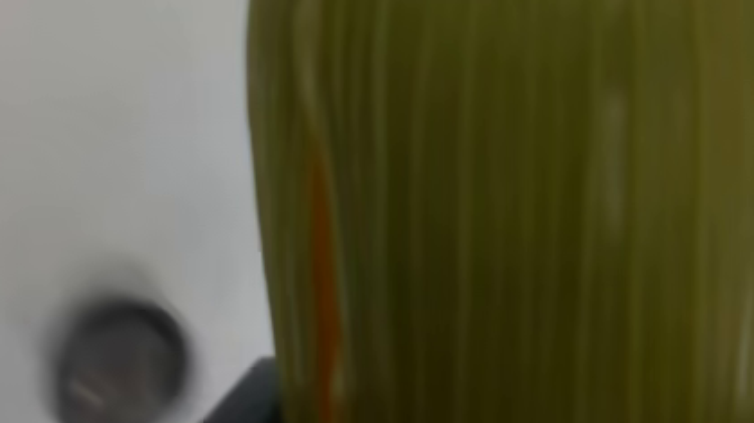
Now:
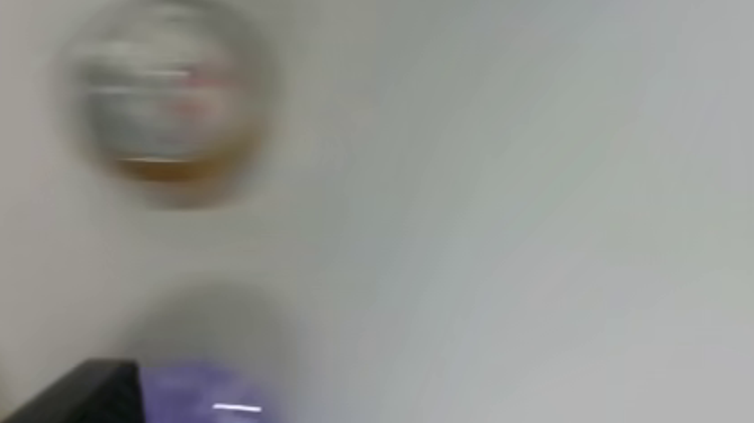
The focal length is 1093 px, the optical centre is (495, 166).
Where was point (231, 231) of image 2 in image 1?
out of view
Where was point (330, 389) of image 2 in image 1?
out of view
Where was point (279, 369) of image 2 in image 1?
out of view
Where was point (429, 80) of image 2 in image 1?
out of view
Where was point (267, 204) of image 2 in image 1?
out of view
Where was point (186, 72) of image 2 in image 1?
out of view
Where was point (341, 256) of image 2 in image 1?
out of view
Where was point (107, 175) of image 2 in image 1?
out of view
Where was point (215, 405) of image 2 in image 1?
out of view
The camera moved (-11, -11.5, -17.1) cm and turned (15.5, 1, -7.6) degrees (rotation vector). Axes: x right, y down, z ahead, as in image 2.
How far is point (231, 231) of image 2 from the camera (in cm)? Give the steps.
Same point in image 1: out of view, so can't triangulate
Estimated depth ≈ 44.7 cm
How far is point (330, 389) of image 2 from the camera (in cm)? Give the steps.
Same point in image 1: out of view, so can't triangulate
Estimated depth ≈ 44.1 cm
